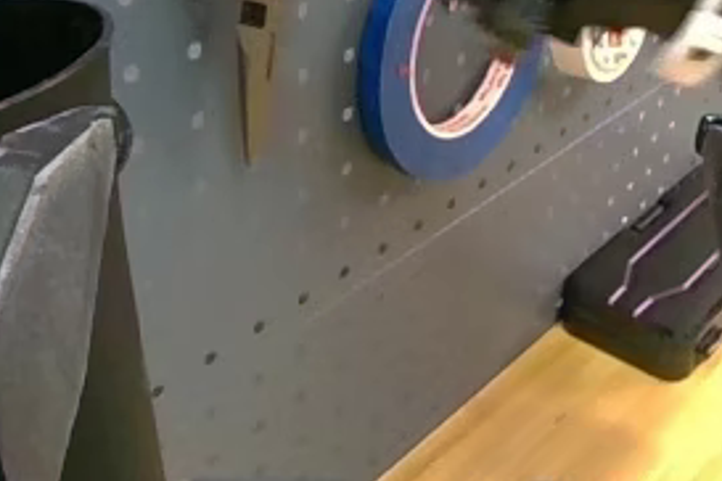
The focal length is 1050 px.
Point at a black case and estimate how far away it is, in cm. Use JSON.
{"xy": [643, 299], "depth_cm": 58.3}
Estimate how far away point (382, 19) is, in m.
0.382
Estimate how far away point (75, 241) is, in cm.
10.8
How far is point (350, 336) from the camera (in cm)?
44.6
